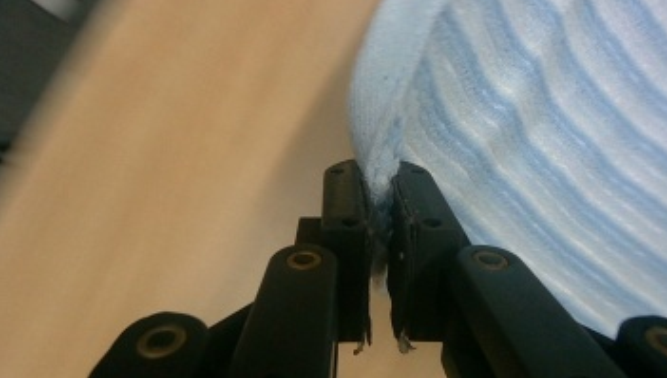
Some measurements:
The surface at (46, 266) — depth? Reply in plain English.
It's 26.0 centimeters away.
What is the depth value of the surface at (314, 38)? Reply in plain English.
Somewhere near 23.6 centimeters.
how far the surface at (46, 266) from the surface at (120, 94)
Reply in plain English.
I'd say 11.9 centimeters.
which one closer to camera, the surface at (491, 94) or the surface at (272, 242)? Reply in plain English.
The surface at (491, 94) is the nearer one.
